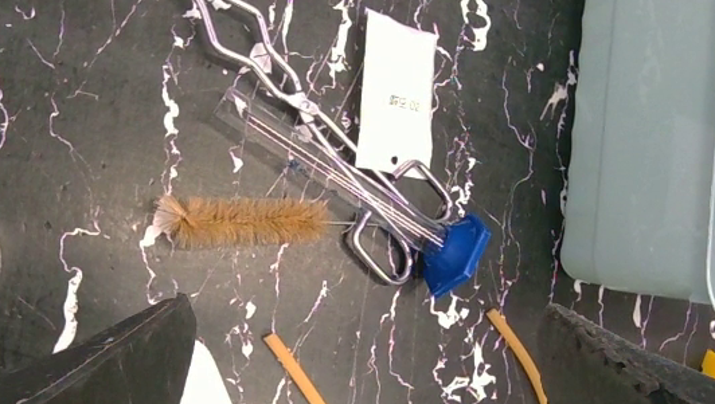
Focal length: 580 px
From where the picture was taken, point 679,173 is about 33 centimetres away.
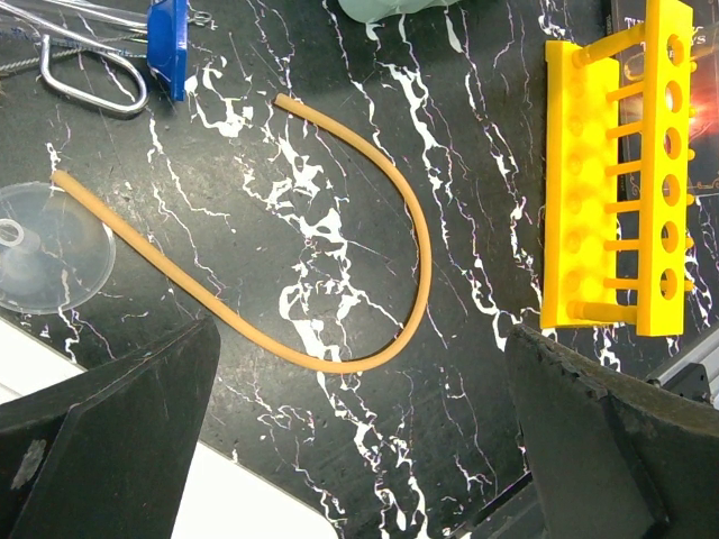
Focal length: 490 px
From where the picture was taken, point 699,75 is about 47 centimetres away.
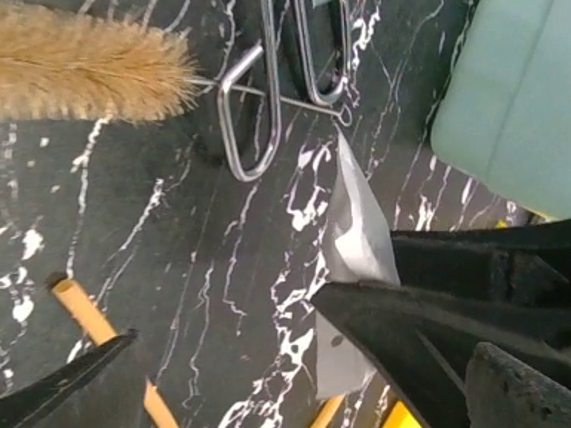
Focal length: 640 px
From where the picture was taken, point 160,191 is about 22 centimetres away.
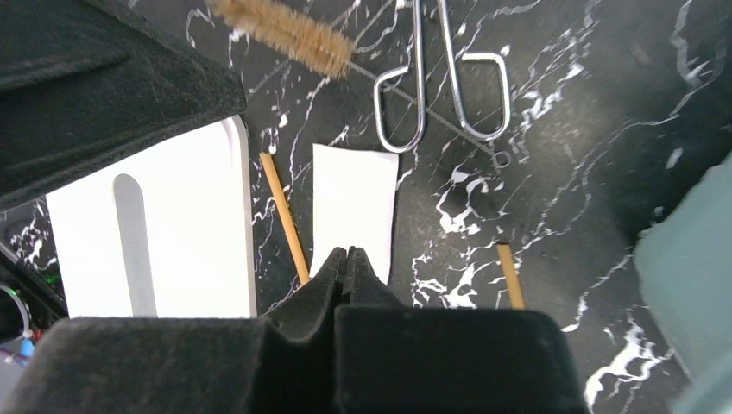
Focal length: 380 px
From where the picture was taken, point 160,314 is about 33 centimetres away.
